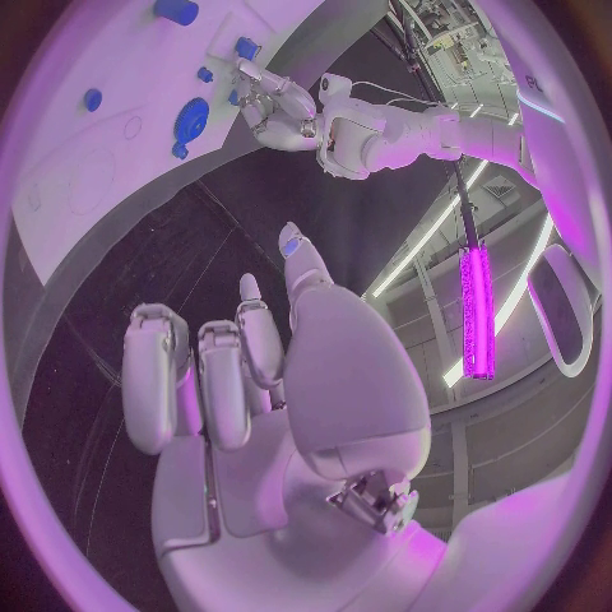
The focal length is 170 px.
| sensor-to-point at (167, 288) distance | 0.66m. |
| sensor-to-point at (443, 232) distance | 2.36m. |
| sensor-to-point at (439, 386) distance | 1.97m. |
| sensor-to-point at (172, 154) distance | 0.19m. |
| sensor-to-point at (451, 302) distance | 2.08m. |
